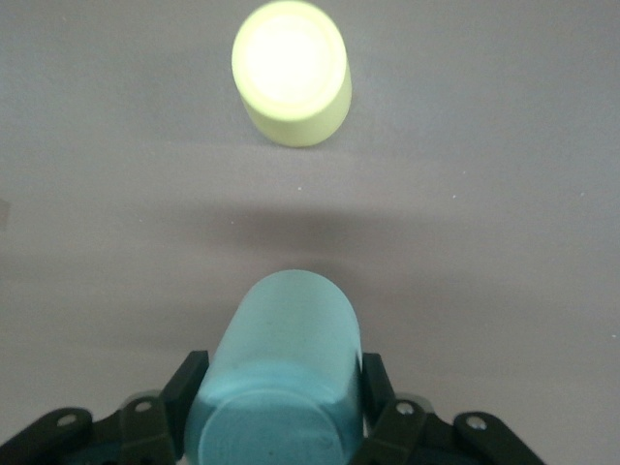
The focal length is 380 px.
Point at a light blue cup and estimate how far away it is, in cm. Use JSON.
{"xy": [276, 402], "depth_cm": 11.0}
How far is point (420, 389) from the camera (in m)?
0.30
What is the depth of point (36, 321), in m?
0.30
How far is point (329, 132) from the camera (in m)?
0.25
